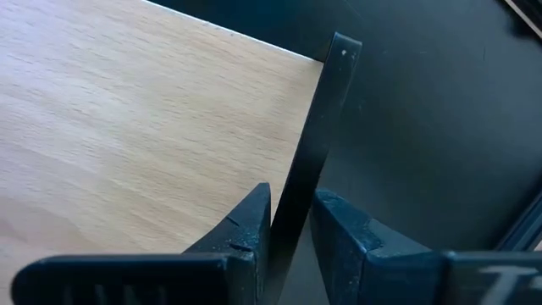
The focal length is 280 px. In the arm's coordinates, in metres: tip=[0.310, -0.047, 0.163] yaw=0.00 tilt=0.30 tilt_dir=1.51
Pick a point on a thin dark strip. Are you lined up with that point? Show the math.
Thin dark strip: at (326, 101)
Going straight down, the gripper lands at: (296, 200)
Offset right in the image ≈ 0.008 m
Offset up in the image ≈ 0.037 m
Image right, in the arm's axes = (cos(yaw), sin(yaw)) = (cos(0.00), sin(0.00)) = (1.000, 0.000)
Image up, in the arm's axes = (-sin(yaw), cos(yaw)) = (0.000, 1.000)
Move = offset right × image right + offset up × image up = 0.008 × (1.000, 0.000) + 0.037 × (0.000, 1.000) = (0.008, 0.037) m
Target = tip + move = (0.310, -0.047) + (0.008, 0.037) = (0.318, -0.010) m
Length of the move = √(0.008² + 0.037²) = 0.038 m
Lined up (within 0.02 m)? 0.038 ≥ 0.02, so no
